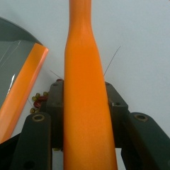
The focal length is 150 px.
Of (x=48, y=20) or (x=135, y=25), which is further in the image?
(x=135, y=25)

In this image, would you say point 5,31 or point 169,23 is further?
point 169,23

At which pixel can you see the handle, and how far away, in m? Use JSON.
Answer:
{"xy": [84, 106], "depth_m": 0.077}

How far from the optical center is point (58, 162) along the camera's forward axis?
0.102 meters

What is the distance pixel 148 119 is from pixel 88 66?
0.137 feet

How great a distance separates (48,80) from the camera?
15.8cm

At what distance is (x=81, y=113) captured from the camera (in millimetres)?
75

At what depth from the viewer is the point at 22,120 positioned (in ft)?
0.430

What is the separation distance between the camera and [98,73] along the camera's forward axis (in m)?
0.090

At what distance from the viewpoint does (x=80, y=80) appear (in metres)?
0.086

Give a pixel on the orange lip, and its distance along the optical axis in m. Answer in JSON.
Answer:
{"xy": [19, 95], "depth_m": 0.138}

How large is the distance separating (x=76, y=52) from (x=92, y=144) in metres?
0.056

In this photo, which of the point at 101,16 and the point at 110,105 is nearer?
the point at 110,105

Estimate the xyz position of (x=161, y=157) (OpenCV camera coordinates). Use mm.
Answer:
(24, 23, 52)

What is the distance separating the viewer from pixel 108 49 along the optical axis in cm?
19.8

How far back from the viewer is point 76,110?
7.6cm

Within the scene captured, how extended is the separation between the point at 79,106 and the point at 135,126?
0.026m

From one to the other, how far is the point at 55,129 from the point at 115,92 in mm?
40

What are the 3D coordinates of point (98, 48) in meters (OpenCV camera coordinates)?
(0.017, -0.046, 0.196)
